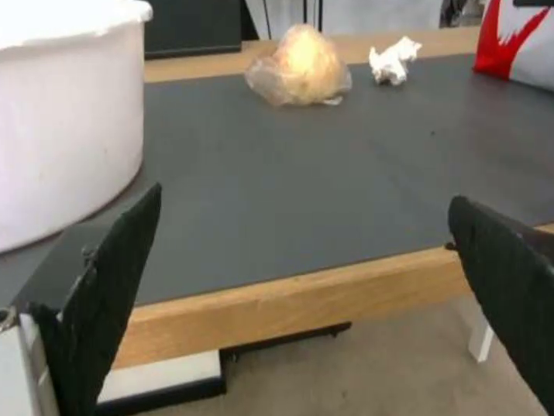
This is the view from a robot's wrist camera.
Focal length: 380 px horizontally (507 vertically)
Work out which of point (329,336) and point (180,265) is closer to the camera.
point (180,265)

Tell me how far into the scene the table near (306,299) sits, measured from the camera. Measure in millimeters. Roughly is fine. Number only.
204

Estimate the distance that separates the table near (306,299) and point (329,336). Measure in millimeters. Roughly is fine. Number only.
1142

What distance separates point (417,19) from the camera (millimeters)? Roughly is fine. Number only.
3501

Camera-to-point (81,338) range (millimeters)? Roughly is fine. Number only.
82

Which is at a greater distance from the camera, point (323,252) or point (180,386)?
point (180,386)

